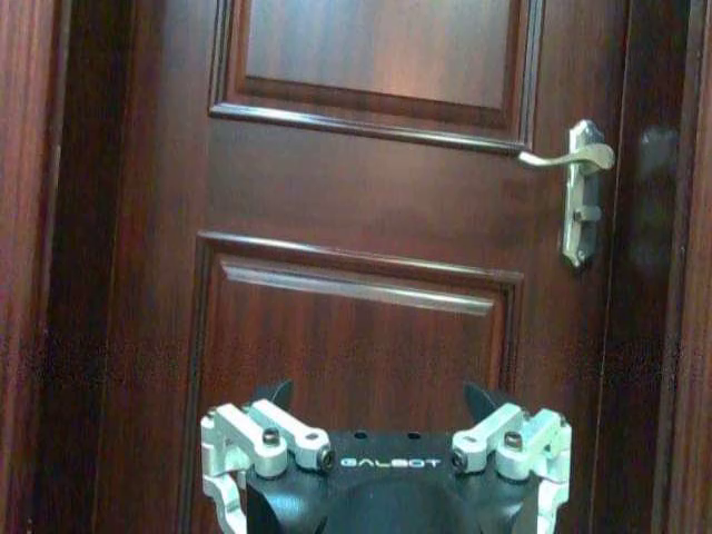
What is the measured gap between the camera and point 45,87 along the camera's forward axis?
398 millimetres

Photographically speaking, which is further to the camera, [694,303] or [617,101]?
[617,101]

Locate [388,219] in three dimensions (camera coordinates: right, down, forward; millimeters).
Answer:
(39, -53, 501)

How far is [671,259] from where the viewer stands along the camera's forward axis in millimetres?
400

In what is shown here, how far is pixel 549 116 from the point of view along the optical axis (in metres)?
0.50

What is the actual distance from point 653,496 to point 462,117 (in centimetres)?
40.5

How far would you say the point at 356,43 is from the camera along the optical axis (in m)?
0.51

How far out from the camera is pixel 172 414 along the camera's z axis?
0.50 m

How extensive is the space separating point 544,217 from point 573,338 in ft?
0.43

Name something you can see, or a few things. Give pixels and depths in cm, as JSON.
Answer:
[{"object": "handle", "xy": [573, 184], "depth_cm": 48.8}]

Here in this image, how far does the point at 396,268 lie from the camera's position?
0.50m

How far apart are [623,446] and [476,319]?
0.21 m

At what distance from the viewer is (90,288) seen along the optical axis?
0.46 m

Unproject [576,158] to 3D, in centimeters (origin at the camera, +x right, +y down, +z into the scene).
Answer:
(26.9, -10.4, 44.7)

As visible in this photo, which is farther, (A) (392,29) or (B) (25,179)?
(A) (392,29)

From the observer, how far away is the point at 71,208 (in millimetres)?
427

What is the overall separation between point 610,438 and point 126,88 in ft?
2.41
